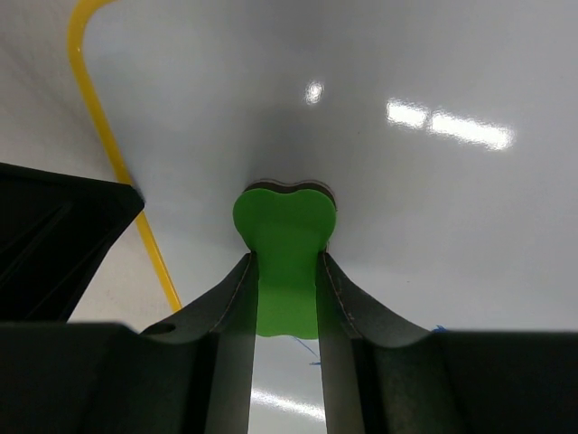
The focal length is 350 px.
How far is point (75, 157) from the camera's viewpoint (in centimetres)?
16.4

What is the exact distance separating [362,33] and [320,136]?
0.133 feet

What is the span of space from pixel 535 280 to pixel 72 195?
197mm

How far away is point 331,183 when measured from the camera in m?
0.151

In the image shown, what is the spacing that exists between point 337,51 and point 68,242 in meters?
0.122

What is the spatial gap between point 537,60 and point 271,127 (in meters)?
0.100

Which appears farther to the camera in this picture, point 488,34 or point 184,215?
point 184,215

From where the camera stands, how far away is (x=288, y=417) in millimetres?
214

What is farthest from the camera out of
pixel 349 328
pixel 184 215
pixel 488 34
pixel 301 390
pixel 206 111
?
pixel 301 390

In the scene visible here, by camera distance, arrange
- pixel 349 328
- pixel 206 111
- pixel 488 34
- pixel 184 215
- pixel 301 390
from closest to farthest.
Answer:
pixel 349 328, pixel 488 34, pixel 206 111, pixel 184 215, pixel 301 390

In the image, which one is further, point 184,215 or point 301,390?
point 301,390

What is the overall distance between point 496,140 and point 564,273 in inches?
2.75

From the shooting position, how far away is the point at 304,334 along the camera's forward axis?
0.532ft

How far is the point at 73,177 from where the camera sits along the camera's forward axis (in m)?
0.133

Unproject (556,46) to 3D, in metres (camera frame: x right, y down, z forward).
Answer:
(0.093, -0.061, 0.122)

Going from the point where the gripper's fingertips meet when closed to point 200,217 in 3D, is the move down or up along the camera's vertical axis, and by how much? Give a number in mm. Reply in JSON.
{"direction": "up", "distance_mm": 20}

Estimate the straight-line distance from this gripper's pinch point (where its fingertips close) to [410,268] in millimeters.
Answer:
58

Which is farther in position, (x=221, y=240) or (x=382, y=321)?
(x=221, y=240)

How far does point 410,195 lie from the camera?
149mm

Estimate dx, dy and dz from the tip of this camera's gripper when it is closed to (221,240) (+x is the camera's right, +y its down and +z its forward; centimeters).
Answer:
(-3.1, -0.9, 2.0)

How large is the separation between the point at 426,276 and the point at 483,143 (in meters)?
0.063

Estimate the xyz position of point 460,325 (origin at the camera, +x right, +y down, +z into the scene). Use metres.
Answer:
(0.083, 0.051, 0.170)

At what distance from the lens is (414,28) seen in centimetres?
12.5

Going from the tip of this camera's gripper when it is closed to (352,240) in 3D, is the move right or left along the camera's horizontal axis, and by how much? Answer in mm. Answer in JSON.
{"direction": "right", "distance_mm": 30}

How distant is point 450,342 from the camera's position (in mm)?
34

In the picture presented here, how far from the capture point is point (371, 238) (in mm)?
158

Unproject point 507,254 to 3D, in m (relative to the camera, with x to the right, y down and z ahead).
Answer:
(0.095, 0.014, 0.153)
